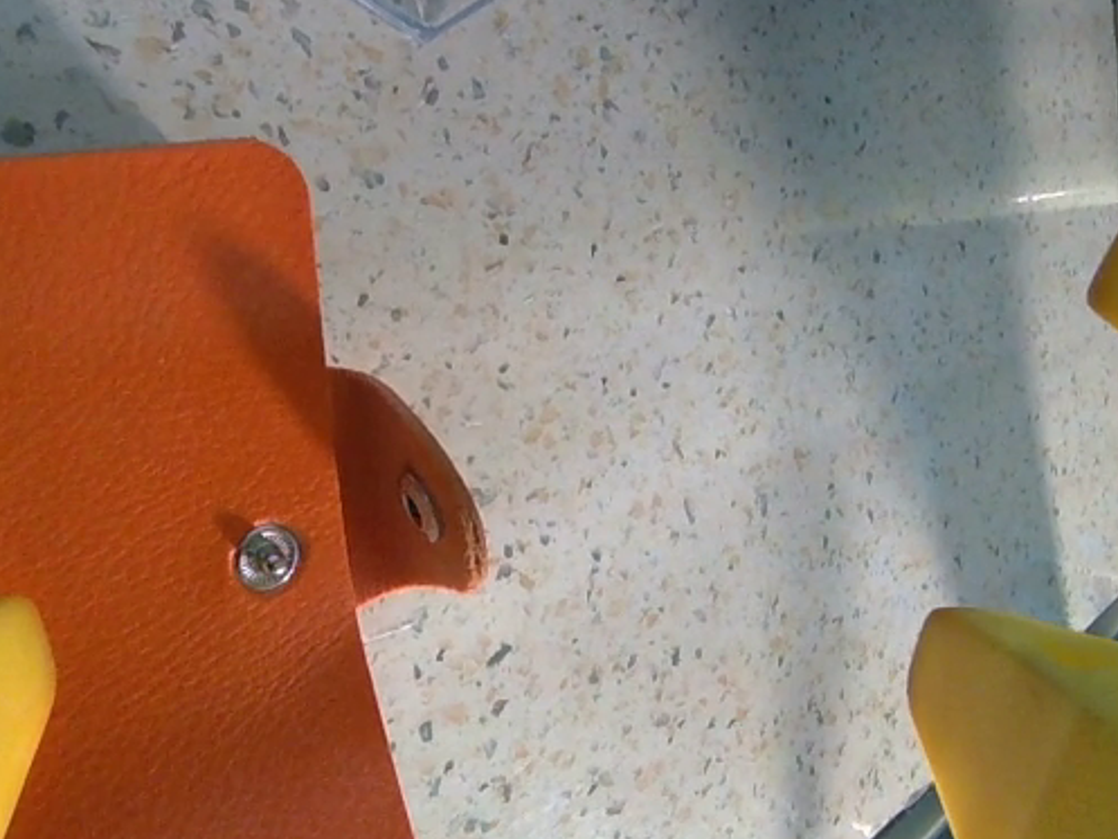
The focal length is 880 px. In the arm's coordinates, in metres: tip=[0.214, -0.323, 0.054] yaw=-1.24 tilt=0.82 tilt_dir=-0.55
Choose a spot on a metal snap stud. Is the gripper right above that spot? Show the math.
Metal snap stud: at (271, 552)
Where the gripper would land: (369, 607)
Gap right in the image ≈ -0.013 m
Gap up in the image ≈ 0.009 m
Image right, in the arm's axes = (cos(yaw), sin(yaw)) = (cos(-1.24), sin(-1.24)) = (0.325, -0.946)
Image up, in the arm's axes = (-sin(yaw), cos(yaw)) = (0.946, 0.325)
Move = gap right × image right + gap up × image up = -0.013 × (0.325, -0.946) + 0.009 × (0.946, 0.325) = (0.004, 0.015) m
Goal = tip + move = (0.214, -0.323) + (0.004, 0.015) = (0.218, -0.308) m
Distance to move = √(0.004² + 0.015²) = 0.016 m
Lined up (within 0.02 m)? 0.016 < 0.02, so yes
